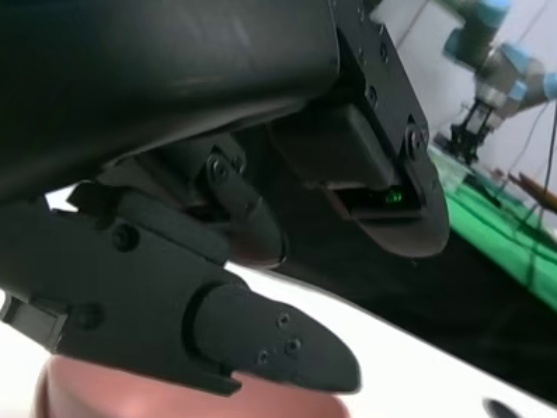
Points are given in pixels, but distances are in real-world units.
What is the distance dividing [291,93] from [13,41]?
0.036 metres

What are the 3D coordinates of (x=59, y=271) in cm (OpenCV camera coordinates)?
(-3.3, 1.0, 8.8)

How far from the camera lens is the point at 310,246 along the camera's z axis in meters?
0.878

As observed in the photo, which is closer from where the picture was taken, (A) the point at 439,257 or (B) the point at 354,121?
(B) the point at 354,121

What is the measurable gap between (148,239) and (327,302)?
19.17 inches

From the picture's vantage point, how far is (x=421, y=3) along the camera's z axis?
1511mm

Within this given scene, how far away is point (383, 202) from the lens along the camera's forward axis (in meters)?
0.139

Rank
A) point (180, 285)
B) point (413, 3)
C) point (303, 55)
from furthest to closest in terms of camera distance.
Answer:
point (413, 3), point (180, 285), point (303, 55)

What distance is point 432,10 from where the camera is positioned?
4.938ft

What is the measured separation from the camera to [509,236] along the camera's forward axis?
960 mm

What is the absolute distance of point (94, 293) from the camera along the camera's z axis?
0.304 ft

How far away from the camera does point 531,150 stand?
1698 mm

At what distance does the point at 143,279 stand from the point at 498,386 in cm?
59.0

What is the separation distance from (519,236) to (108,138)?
1057mm

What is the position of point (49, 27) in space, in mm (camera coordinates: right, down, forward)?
(-24, -19, 62)

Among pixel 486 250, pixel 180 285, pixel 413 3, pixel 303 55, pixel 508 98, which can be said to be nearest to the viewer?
pixel 303 55

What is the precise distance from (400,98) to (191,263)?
0.198 ft

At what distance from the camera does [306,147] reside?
12.4 cm

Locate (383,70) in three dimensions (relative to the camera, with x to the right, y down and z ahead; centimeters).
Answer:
(2.3, -3.0, 11.9)

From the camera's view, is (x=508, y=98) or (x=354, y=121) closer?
(x=354, y=121)

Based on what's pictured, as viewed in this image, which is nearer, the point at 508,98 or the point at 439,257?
the point at 439,257

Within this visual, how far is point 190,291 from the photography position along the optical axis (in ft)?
0.349

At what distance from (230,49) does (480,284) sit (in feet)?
2.918
